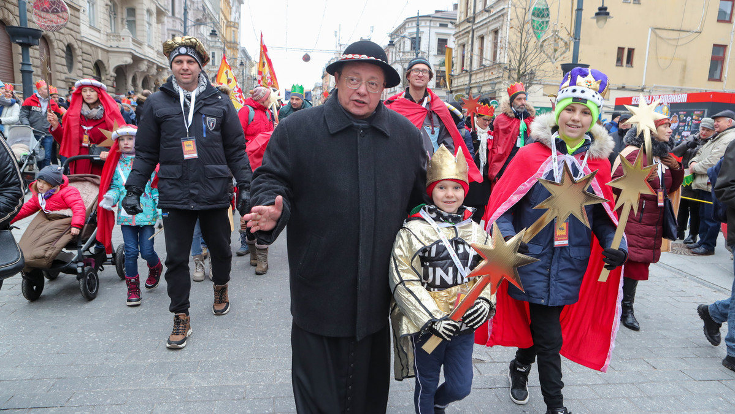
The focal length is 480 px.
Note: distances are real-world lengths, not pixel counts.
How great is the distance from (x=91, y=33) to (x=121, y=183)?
25733 millimetres

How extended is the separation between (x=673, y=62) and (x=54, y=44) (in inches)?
1425

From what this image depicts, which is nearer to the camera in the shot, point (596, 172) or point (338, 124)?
point (338, 124)

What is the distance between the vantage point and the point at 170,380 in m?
3.29

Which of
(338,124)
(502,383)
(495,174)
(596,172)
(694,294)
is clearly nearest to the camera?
(338,124)

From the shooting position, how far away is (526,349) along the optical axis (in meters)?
3.22

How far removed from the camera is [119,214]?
15.6 feet

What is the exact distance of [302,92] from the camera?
9462mm

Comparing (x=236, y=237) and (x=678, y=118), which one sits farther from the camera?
(x=678, y=118)

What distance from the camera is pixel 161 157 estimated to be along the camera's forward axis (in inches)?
154

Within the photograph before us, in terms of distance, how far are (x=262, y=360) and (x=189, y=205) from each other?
1.36m

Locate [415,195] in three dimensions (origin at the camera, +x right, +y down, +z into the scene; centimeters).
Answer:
(27, -6, 268)

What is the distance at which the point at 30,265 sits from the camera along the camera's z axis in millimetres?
4422

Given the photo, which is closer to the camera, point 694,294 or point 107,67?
point 694,294

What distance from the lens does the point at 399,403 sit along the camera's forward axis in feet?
10.3

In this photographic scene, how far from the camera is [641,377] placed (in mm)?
3591

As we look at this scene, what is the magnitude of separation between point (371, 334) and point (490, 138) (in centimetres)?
572

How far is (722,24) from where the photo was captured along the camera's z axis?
32.0m

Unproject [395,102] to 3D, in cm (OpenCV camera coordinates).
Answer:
(30, -112, 508)

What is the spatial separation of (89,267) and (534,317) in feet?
13.8

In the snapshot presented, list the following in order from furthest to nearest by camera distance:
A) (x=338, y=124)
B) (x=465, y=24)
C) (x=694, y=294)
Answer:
1. (x=465, y=24)
2. (x=694, y=294)
3. (x=338, y=124)

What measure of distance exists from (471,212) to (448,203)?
0.79ft

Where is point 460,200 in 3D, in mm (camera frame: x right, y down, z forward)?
(497, -33, 2545)
